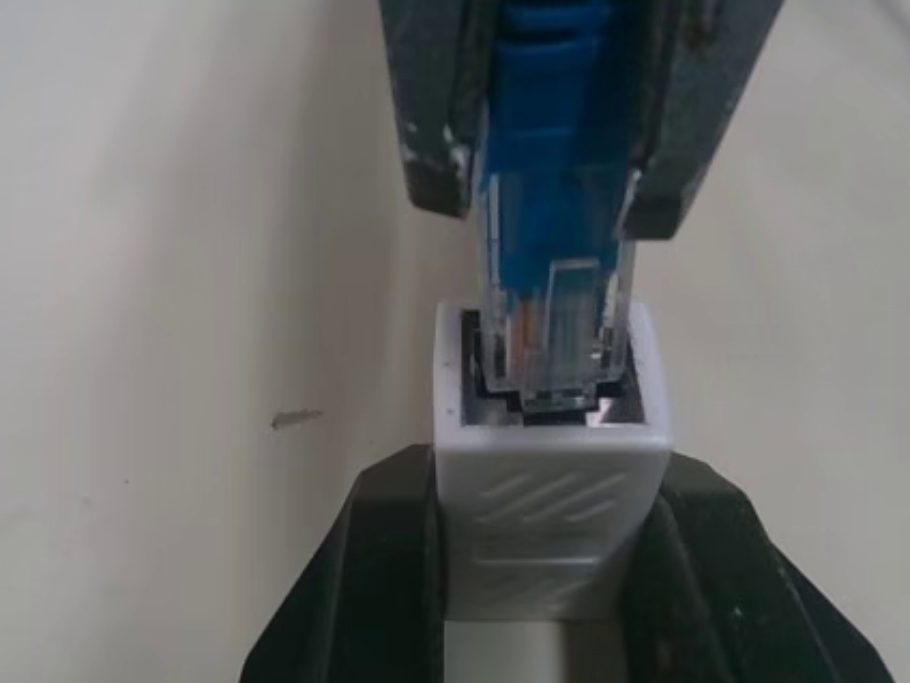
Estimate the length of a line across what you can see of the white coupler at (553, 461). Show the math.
Physical size ≈ 2.0 cm
Edge pixels: (434, 463), (668, 460)
Apparent size = √((668 − 434)² + (463 − 460)²) = 234 px
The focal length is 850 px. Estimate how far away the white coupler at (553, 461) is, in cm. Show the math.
Distance = focal length × physical size ÷ apparent size = 850 × 2.0 ÷ 234 = 7.3 cm
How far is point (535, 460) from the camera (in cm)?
7.2
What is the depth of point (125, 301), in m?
0.129
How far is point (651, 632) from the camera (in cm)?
7.5
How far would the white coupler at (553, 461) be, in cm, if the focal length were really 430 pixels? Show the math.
Distance = focal length × physical size ÷ apparent size = 430 × 2.0 ÷ 234 = 3.7 cm
